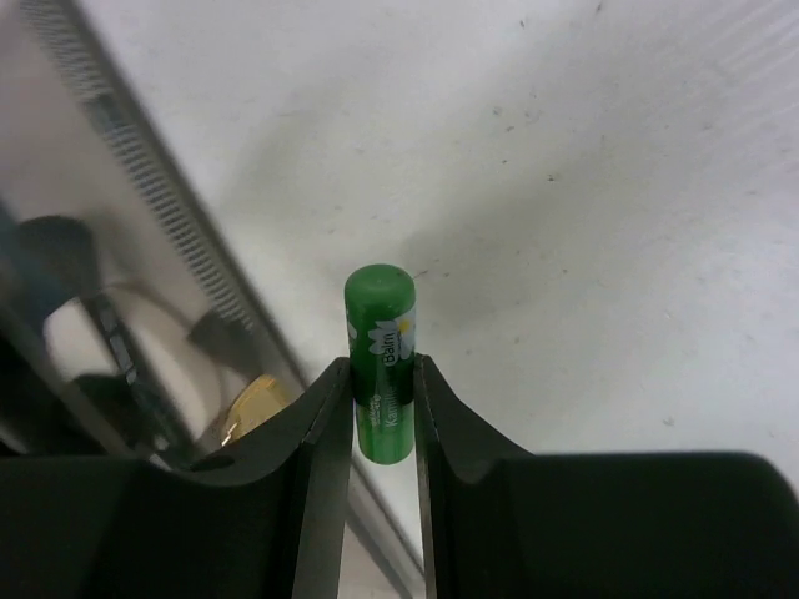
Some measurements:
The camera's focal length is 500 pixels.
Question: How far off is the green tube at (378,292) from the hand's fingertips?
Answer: 1.5 inches

